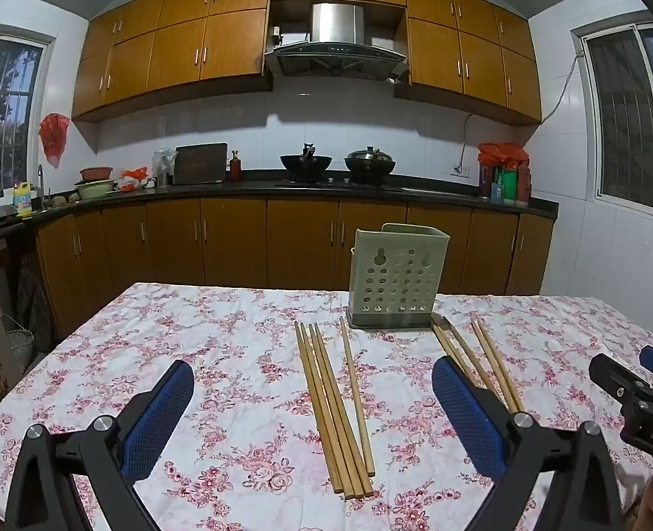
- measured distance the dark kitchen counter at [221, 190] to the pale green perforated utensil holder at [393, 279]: 1.34 m
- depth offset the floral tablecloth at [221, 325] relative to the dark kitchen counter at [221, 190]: -1.08 m
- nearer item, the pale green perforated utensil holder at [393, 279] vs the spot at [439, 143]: The pale green perforated utensil holder at [393, 279]
